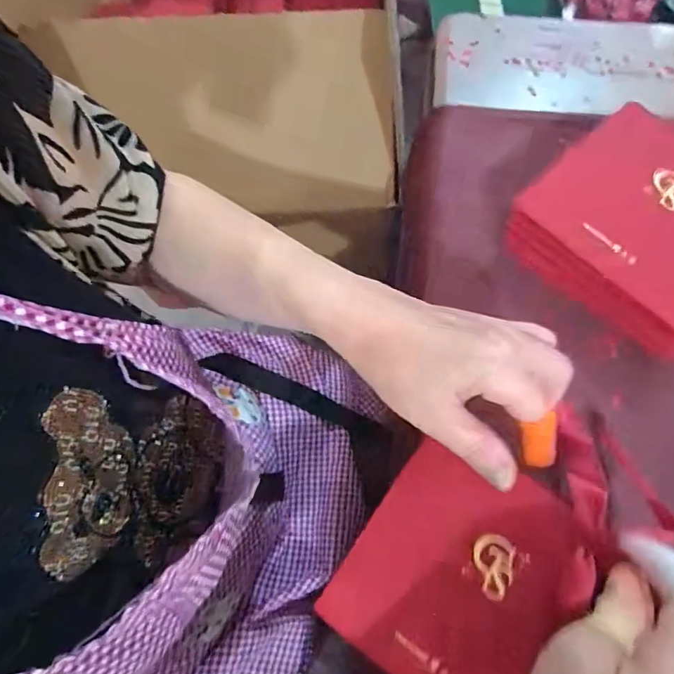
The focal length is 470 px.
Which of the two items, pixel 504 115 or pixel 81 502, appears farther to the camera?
pixel 504 115

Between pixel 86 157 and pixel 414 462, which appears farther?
pixel 414 462

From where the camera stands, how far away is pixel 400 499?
0.288 m

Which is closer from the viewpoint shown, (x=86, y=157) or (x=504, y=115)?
(x=86, y=157)

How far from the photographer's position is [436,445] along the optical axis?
281 mm

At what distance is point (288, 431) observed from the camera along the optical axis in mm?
493

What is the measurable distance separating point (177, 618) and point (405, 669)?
0.443 ft

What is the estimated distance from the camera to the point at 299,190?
514mm

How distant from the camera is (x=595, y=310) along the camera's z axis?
0.316 metres

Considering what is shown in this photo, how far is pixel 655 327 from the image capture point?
29.4cm

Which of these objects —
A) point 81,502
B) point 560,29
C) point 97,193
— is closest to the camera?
point 81,502

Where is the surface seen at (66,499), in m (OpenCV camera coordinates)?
(-0.126, 0.077, 0.231)

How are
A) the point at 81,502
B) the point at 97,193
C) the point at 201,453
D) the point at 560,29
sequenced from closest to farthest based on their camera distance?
1. the point at 81,502
2. the point at 97,193
3. the point at 201,453
4. the point at 560,29

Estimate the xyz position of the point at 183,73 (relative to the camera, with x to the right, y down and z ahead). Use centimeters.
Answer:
(-14.4, -25.3, 47.4)

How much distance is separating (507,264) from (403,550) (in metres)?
0.218

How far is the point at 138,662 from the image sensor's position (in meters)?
0.258

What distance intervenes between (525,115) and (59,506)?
42.9cm

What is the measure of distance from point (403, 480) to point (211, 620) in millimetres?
224

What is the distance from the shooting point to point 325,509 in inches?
19.08

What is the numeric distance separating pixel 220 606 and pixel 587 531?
29.6 cm

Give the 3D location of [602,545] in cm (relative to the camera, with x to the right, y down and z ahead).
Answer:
(13.6, 10.6, 22.4)

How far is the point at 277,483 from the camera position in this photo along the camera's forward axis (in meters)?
0.434

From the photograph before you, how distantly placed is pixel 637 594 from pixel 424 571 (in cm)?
11.7
